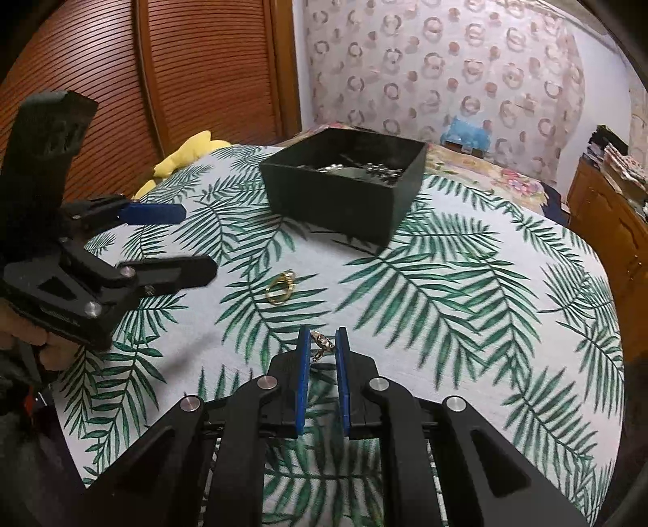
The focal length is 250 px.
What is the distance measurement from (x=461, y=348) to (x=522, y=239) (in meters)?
0.160

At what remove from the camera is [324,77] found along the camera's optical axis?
5.583 feet

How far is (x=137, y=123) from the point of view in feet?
2.011

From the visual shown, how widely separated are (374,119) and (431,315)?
84.28 inches

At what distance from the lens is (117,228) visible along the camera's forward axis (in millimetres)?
282

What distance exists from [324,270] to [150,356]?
0.151 meters

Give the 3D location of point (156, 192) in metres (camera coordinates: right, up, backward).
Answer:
(-0.279, 0.136, -0.338)

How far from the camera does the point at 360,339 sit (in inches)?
5.87

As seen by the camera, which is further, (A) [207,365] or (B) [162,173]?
(B) [162,173]

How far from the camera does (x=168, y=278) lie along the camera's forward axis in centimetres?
10.3

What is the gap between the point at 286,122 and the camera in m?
1.272

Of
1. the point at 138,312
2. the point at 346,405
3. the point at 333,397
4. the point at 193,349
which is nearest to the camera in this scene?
the point at 346,405

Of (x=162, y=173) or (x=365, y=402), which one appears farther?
(x=162, y=173)

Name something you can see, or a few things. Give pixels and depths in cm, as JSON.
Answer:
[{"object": "small earring", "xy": [321, 345], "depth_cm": 13.9}, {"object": "slatted wooden door", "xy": [182, 81], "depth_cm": 65.0}]

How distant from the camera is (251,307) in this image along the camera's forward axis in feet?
0.563

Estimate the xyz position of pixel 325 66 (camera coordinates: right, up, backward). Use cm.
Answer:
(2.5, 179.6, -162.0)

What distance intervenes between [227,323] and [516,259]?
25.2 centimetres

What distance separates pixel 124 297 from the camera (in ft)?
0.261
